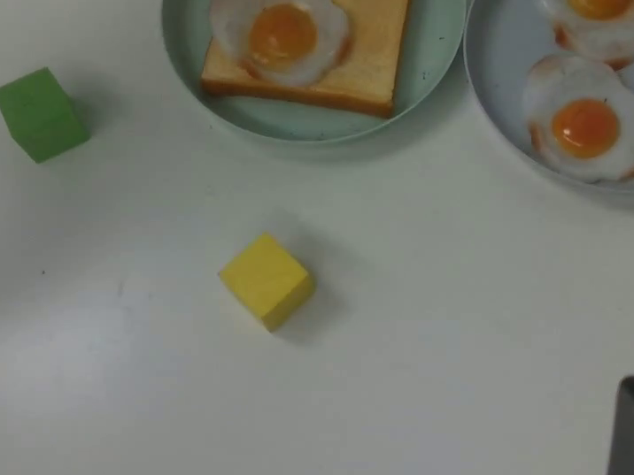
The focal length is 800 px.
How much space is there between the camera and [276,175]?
481 mm

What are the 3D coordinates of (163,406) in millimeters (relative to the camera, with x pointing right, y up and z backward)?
(-83, -92, -441)

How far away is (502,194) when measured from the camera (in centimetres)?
46.8

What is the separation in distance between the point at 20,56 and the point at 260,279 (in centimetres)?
23.0

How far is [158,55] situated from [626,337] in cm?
32.8

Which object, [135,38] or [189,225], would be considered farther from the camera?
[135,38]

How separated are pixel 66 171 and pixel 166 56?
0.09 m

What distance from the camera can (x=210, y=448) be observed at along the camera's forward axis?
17.01 inches

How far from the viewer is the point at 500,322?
1.453ft

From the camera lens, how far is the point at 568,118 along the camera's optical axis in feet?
1.54

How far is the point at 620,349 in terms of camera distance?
433 millimetres

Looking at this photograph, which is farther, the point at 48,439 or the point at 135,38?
the point at 135,38

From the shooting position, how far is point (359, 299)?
1.485ft

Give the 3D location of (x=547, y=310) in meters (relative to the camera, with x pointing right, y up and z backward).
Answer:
(0.129, -0.041, -0.443)

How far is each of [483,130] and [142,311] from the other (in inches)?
8.96

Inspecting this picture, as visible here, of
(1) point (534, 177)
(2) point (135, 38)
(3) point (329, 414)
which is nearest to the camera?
(3) point (329, 414)

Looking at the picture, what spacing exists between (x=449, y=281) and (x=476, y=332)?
32mm

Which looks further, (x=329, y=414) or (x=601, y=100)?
(x=601, y=100)

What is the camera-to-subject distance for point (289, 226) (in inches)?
18.51

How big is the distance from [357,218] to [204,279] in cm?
9.5

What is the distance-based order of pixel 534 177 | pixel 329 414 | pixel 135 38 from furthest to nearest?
1. pixel 135 38
2. pixel 534 177
3. pixel 329 414

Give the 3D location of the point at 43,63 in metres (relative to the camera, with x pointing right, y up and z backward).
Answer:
(-0.172, 0.110, -0.517)

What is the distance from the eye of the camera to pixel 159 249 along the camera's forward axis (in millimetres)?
470
